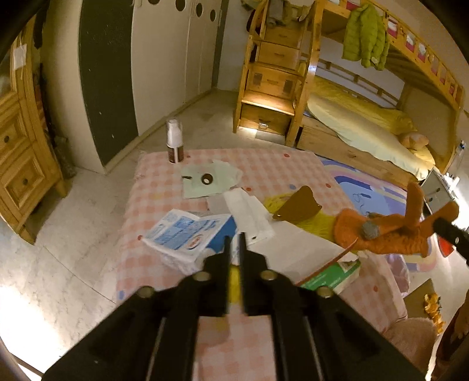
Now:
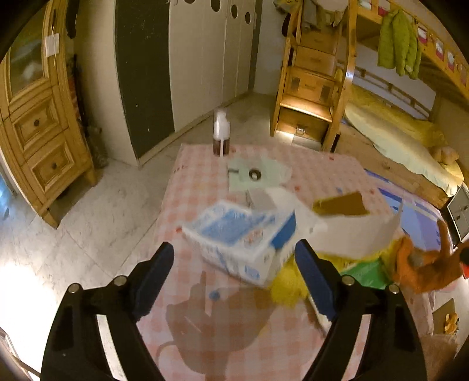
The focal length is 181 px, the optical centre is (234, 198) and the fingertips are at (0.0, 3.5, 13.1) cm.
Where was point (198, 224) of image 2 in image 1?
[153, 233]
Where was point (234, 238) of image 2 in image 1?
[181, 244]
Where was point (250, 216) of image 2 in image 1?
[197, 222]
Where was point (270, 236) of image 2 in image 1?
[208, 241]
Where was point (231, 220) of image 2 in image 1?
[181, 227]
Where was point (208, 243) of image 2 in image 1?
[160, 250]
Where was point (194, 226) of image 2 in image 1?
[150, 234]
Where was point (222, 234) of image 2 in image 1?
[172, 241]
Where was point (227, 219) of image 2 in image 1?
[178, 226]
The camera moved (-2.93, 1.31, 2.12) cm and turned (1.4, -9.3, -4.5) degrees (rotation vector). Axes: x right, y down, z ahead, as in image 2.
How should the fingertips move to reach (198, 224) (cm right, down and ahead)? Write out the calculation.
In image 1: (153, 233)
Lens distortion: too large to triangulate
Depth: about 19.0 cm
Right of the camera: about -3.8 cm
Down from the camera: about 2.9 cm
Offset = (right, down, depth) - fingertips = (-3.8, 2.9, 19.0) - (0.0, 3.5, 13.1) = (-3.8, -0.6, 5.9) cm
Between the fingers? no
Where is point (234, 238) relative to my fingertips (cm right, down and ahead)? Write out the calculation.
In image 1: (181, 244)
Lens distortion: too large to triangulate
Depth: about 15.3 cm
Right of the camera = (x - centre x) * depth / focal length = (234 - 234) * 15.3 / 181 = 0.0 cm
Down from the camera = (y - centre y) * depth / focal length = (238 - 198) * 15.3 / 181 = 3.4 cm
Offset = (right, down, depth) - fingertips = (0.0, 3.4, 15.3) - (0.0, 3.5, 13.1) = (0.0, -0.1, 2.2) cm
Between the fingers? no
